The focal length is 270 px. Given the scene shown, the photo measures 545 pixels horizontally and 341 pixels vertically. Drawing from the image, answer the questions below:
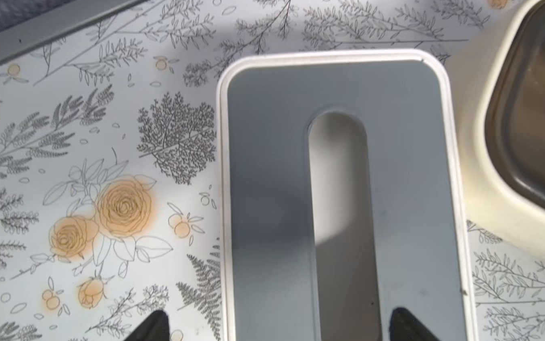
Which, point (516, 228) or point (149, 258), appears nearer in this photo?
point (516, 228)

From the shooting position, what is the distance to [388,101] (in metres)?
0.15

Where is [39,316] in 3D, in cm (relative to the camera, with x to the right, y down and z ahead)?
(-15.9, 9.3, 18.8)

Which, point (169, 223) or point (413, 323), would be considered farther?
point (169, 223)

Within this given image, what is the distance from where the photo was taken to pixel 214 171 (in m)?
0.20

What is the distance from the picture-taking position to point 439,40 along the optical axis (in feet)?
0.68

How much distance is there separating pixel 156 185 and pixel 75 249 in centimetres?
6.9

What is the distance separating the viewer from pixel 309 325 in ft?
0.45

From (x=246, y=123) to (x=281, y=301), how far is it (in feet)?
0.28

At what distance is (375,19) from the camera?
0.21m

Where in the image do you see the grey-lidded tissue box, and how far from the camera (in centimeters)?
(262, 199), 14.1 centimeters

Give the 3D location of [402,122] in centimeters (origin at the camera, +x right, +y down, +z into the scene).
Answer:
(7.0, -2.4, 14.5)

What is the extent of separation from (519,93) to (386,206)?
8.5 centimetres

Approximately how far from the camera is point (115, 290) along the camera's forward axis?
190 mm

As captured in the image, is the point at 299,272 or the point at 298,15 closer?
the point at 299,272

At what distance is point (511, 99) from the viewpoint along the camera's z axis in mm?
135

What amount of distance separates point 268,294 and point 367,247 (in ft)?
0.18

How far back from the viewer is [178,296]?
0.623ft
